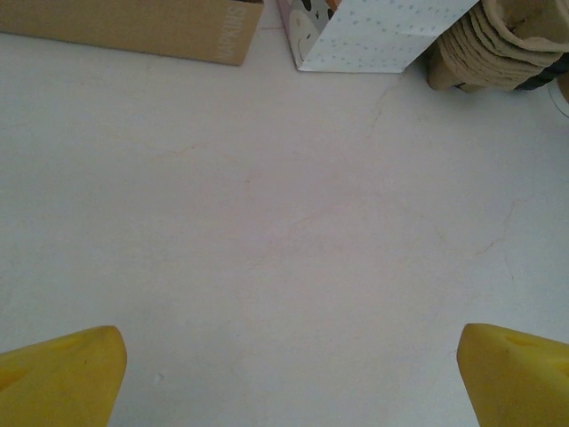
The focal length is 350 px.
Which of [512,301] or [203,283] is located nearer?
[203,283]

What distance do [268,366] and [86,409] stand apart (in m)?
0.145

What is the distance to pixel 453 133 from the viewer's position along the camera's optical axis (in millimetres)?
333

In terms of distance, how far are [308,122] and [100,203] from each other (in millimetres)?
159

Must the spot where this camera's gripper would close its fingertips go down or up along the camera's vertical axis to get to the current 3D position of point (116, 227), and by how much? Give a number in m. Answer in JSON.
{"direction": "up", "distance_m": 0.027}

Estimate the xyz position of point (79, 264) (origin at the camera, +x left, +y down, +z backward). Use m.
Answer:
(0.113, 0.028, -0.190)

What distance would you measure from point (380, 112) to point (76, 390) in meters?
0.293

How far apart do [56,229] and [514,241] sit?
36.3cm

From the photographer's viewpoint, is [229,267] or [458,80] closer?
[229,267]

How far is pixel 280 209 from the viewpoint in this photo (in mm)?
244

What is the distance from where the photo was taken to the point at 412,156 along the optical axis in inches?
11.99

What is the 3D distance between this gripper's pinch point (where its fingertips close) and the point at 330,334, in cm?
14.8

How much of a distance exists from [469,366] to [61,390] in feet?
0.311

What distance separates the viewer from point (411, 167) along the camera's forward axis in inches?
11.82

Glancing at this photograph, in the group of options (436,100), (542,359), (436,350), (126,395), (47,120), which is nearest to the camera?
(542,359)

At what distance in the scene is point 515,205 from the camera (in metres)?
0.336

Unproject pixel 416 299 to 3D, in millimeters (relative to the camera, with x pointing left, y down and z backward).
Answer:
(-99, 65, -264)

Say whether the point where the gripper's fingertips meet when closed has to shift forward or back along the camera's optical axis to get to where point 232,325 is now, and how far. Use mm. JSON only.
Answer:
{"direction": "forward", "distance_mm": 117}

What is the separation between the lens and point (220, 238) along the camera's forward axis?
22.2 centimetres

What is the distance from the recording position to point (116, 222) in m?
0.203

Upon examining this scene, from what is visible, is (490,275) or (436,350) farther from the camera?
(490,275)

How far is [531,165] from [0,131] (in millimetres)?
451

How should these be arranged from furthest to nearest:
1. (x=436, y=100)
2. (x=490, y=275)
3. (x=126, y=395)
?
1. (x=436, y=100)
2. (x=490, y=275)
3. (x=126, y=395)

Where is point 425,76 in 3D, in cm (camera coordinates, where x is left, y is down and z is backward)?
(-13.8, -13.4, -34.1)

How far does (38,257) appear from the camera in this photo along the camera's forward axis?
0.184m

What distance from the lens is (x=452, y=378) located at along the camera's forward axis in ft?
0.838

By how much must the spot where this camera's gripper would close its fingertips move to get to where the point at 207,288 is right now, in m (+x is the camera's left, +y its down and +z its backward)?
(0.048, 0.011, -0.117)
